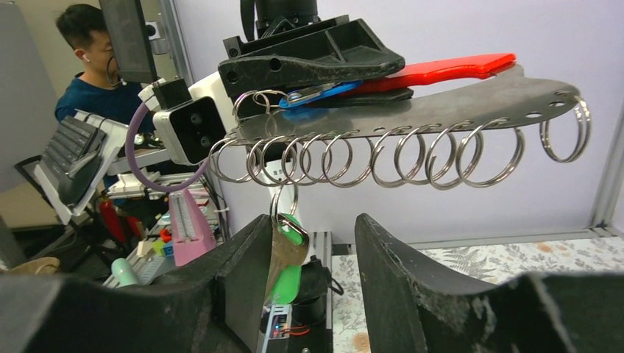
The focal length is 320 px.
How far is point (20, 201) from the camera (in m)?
2.43
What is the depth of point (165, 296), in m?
0.04
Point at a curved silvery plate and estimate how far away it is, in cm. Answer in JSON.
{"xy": [419, 110], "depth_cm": 12.6}
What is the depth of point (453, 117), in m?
0.11
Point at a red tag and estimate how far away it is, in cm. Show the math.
Location: (441, 70)
Edge pixels: (366, 81), (515, 62)
Size in pixels = √((515 − 366)² + (81 − 62)²) = 150 px
Real size ≈ 6.9 cm
Depth = focal length × real size / size in pixels = 320 × 6.9 / 150 = 14.7 cm
